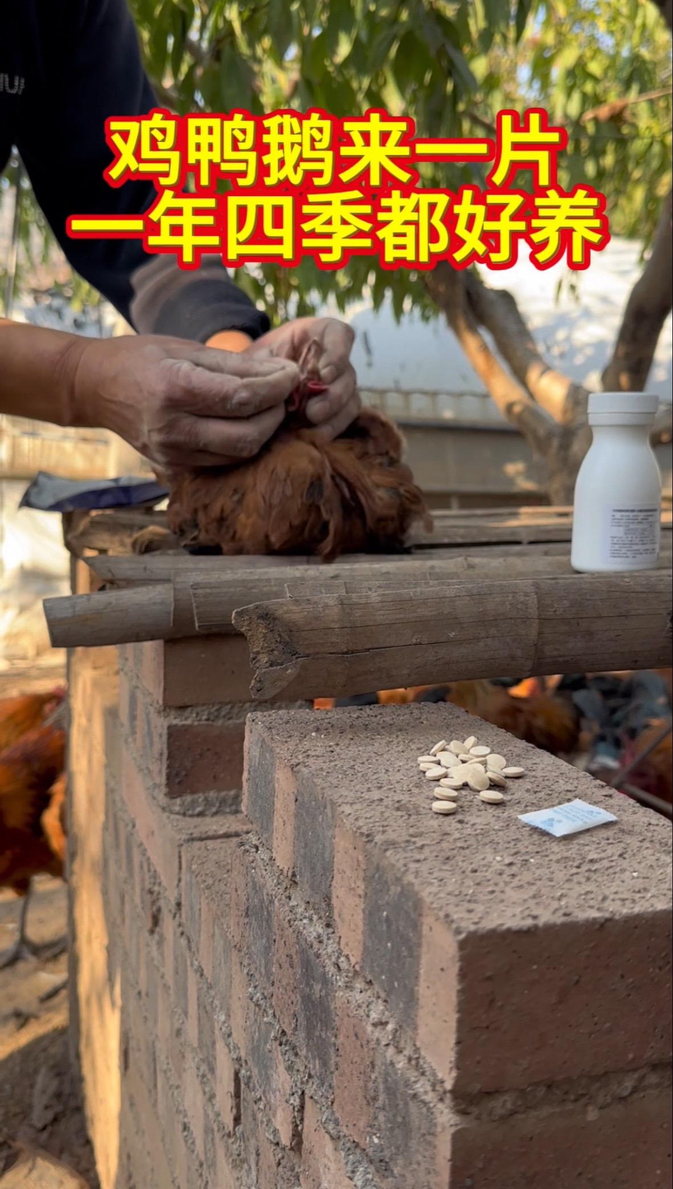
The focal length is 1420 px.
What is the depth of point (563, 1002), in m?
0.597
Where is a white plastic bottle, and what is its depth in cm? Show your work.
Pixel: (619, 488)
Edges: (609, 571), (625, 393)
Size in pixels = sqrt((625 - 609)^2 + (571 - 393)^2) = 179 px
Real size: about 12.7 cm
Depth = focal length * real size / size in pixels = 1420 * 12.7 / 179 = 100.7 cm
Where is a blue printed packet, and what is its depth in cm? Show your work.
Pixel: (567, 818)
Edges: (520, 821), (613, 814)
Size in pixels = sqrt((613 - 520)^2 + (821 - 814)^2) = 93 px
Real size: about 4.3 cm
Depth = focal length * real size / size in pixels = 1420 * 4.3 / 93 = 65.7 cm
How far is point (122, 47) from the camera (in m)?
1.285
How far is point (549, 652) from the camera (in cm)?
82.7
